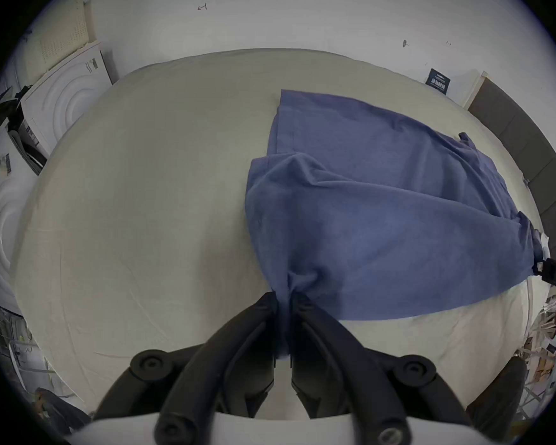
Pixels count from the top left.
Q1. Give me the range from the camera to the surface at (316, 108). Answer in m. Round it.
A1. ~0.23 meters

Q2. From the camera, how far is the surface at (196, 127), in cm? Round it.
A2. ~23 centimeters

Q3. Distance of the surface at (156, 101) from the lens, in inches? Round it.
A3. ~11 inches

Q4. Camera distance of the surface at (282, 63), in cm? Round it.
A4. ~40 centimeters

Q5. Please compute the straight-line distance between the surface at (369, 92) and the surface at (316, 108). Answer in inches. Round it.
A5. ~9 inches

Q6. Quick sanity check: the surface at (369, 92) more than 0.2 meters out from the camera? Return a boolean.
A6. True

